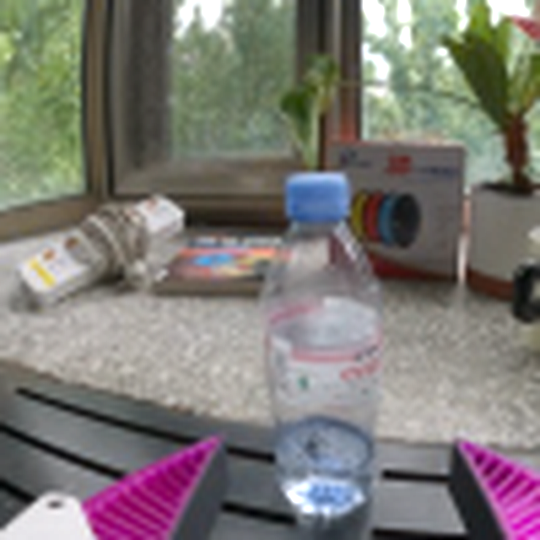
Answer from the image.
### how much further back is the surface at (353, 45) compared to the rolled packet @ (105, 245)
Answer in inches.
8.8 inches

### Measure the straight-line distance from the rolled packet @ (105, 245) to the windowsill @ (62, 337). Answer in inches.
7.4 inches

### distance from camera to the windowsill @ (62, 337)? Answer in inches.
21.9 inches

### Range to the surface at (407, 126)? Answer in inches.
38.1 inches

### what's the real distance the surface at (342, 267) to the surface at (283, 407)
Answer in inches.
3.4 inches

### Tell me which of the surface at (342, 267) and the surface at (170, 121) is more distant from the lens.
the surface at (170, 121)

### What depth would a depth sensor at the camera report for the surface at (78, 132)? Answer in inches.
44.6 inches

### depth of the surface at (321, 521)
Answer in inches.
11.0 inches

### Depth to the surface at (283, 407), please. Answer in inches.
10.2 inches

